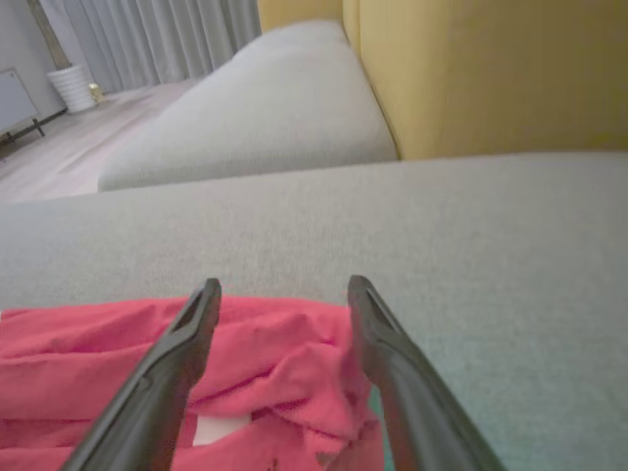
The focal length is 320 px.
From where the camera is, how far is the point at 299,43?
1.41 metres

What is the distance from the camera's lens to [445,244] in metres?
0.23

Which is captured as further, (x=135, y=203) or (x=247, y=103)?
(x=247, y=103)

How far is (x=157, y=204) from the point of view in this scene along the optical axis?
13.13 inches

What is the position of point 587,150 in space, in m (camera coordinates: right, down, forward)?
(0.356, -0.111, 0.457)

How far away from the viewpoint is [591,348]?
16.2 cm

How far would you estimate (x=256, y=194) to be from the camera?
32.5cm

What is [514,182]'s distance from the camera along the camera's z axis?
30.2cm

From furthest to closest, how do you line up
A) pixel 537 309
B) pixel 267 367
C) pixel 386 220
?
1. pixel 386 220
2. pixel 537 309
3. pixel 267 367

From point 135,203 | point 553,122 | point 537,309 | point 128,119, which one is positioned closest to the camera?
point 537,309

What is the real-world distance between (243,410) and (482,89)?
1.487 ft

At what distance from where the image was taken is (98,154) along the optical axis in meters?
1.79

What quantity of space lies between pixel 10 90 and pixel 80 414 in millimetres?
3016

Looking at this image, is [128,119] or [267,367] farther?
[128,119]

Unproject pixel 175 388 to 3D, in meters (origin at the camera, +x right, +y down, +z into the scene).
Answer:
(-0.032, 0.035, 0.068)

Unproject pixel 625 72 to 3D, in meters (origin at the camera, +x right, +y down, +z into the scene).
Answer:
(0.357, -0.187, 0.402)

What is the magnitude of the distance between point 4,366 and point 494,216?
0.32 metres

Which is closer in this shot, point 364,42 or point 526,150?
point 526,150

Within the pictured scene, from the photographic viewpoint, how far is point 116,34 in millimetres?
3246

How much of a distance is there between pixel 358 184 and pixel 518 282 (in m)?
0.17

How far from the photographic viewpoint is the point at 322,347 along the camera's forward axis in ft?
0.42

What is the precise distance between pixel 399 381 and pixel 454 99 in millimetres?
453

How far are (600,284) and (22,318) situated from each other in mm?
335
